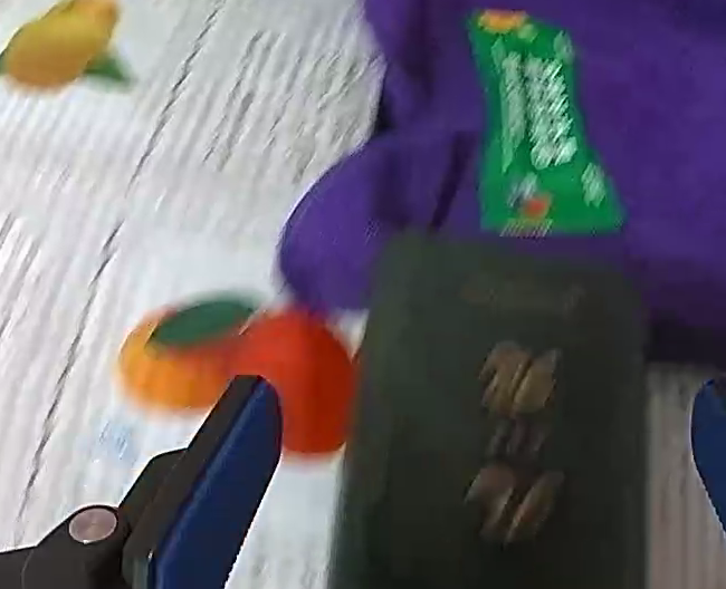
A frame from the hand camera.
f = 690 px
Distance of the spot at (144, 13) from the lens?
A: 29.7 centimetres
B: 41.9 centimetres
C: 21.1 centimetres
A
Length of the straight line joining the spot at (573, 469) and the spot at (2, 529)?
A: 17.9 centimetres
B: 10.1 centimetres
C: 31.5 centimetres
A
Depth to the spot at (361, 272), please.
A: 11.3 centimetres
B: 41.1 centimetres
C: 21.6 centimetres
C
